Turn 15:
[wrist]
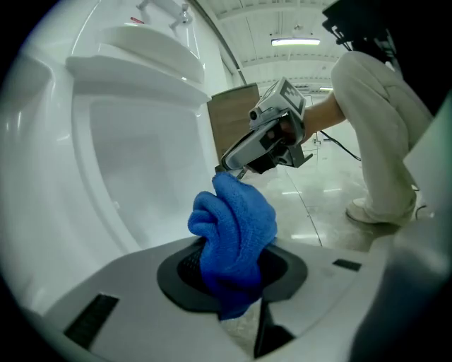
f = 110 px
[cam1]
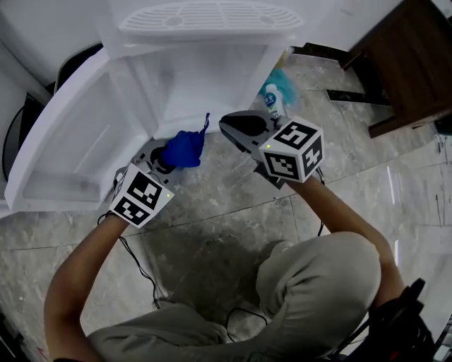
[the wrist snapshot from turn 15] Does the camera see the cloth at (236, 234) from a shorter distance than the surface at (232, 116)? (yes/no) yes
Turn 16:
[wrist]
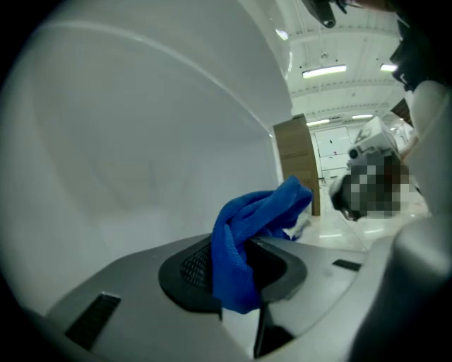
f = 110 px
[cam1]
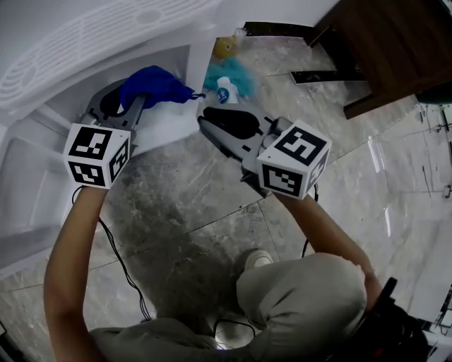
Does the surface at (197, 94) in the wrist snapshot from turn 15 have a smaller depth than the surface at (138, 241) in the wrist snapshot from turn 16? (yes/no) no
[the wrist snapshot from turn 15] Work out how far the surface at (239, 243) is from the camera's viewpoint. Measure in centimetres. about 7.5 centimetres
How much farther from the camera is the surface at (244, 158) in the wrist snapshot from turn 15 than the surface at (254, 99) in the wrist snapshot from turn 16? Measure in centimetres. 4.9 centimetres
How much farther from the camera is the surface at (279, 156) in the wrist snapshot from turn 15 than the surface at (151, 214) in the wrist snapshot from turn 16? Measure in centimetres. 3.8 centimetres
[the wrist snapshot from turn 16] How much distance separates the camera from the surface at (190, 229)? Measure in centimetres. about 19.9 centimetres
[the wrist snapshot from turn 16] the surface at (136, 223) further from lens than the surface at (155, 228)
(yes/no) no
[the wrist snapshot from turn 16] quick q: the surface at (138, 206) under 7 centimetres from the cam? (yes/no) no
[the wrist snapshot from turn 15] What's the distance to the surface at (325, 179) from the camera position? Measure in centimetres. about 54.8 centimetres
